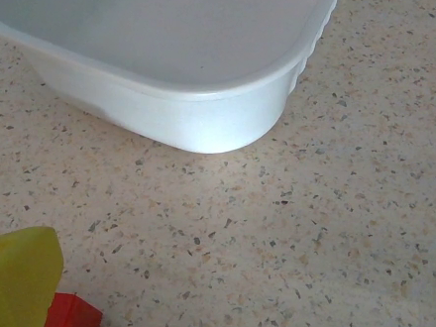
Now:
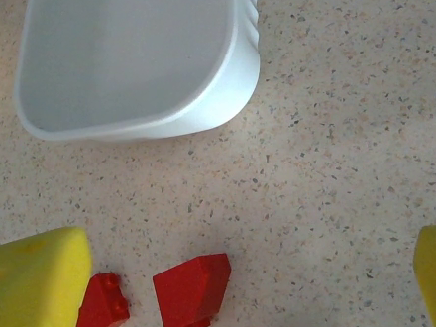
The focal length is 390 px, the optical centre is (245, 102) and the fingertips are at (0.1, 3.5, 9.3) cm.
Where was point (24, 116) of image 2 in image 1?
out of view
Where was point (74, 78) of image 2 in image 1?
[64, 8]
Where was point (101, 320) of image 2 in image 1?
out of view
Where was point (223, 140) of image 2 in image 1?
[186, 172]
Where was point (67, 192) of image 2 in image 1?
out of view
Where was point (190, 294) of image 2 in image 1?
out of view
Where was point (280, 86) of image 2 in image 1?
[286, 154]
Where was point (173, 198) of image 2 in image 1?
[81, 203]
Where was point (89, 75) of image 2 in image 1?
[80, 18]
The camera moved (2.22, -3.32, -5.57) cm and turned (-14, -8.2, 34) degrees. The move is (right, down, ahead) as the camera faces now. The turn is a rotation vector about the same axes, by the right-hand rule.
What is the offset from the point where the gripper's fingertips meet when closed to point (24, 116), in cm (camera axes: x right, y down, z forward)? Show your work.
Match in image 1: out of view, so can't triangulate
Estimated depth ≈ 24.1 cm
Right of the camera = (x - centre x) * depth / focal length = (24 - 245) * 24.1 / 390 = -13.7 cm
Down from the camera = (y - centre y) * depth / focal length = (116 - 102) * 24.1 / 390 = 0.9 cm
Offset = (right, down, depth) - fingertips = (-13.7, 0.9, 24.1) - (0.1, 3.5, 9.3) = (-13.8, -2.6, 14.8) cm
Would the fingertips close on that exact spot? no
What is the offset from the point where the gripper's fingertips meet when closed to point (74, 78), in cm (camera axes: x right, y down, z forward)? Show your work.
Match in image 1: (64, 8)
Lens distortion: small
Without the rotation = (64, 8) rotated by (14, 8.2, -34) degrees = (70, 20)
Shift in y = 20 - 78 = -58 px
Pixels from centre = 20 - 102 = -82 px
Depth = (focal length * move down - pixels from centre * move ahead) / shift = (390 * (-3.32) - (-82) * (-5.57)) / (-58) = (-1294.8 - 456.74) / (-58) = -1751.54 / (-58) = 30.2 cm
Right of the camera = (x - centre x) * depth / focal length = (74 - 245) * 30.2 / 390 = -13.2 cm
Down from the camera = (y - centre y) * depth / focal length = (78 - 102) * 30.2 / 390 = -1.9 cm
Offset = (right, down, depth) - fingertips = (-13.2, -1.9, 30.2) - (0.1, 3.5, 9.3) = (-13.3, -5.4, 20.9) cm
Would the fingertips close on that exact spot? no
